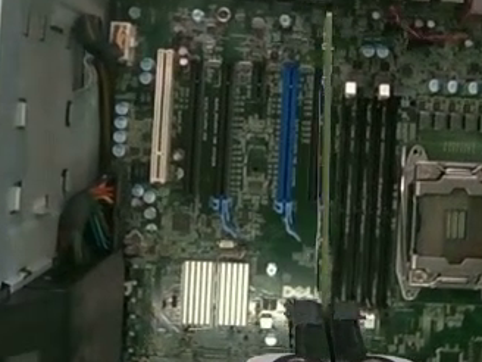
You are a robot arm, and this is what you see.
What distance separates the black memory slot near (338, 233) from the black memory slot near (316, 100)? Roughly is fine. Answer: 9 cm
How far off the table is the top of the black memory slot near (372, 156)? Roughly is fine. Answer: 3 cm
